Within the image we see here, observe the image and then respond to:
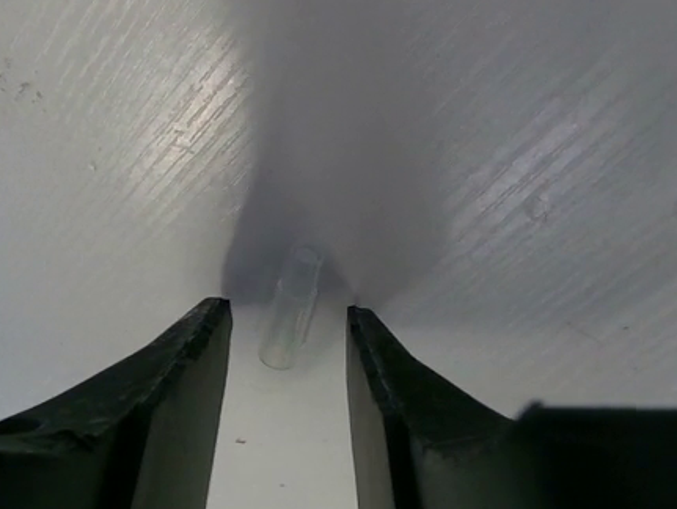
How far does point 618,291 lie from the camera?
14.5cm

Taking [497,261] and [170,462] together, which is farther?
[497,261]

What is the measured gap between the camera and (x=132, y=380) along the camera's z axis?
9.2cm

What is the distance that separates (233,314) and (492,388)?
0.233 ft

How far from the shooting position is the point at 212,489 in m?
0.20

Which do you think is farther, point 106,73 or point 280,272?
point 280,272

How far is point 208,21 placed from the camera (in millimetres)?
119

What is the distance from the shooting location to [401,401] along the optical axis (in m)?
0.09

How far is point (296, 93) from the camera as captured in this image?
0.12 meters

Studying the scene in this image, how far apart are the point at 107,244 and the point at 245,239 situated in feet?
0.12

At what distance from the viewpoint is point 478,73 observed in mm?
120

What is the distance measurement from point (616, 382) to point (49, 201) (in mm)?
148

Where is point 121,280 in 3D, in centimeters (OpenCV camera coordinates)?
(-5.6, 0.7, 15.6)

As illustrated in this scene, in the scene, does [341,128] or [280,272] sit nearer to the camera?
[341,128]

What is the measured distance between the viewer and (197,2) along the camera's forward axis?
0.384 feet

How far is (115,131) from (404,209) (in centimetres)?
6.6

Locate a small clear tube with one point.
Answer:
[291,305]

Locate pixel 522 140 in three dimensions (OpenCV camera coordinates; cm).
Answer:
(3.7, -2.3, 12.7)
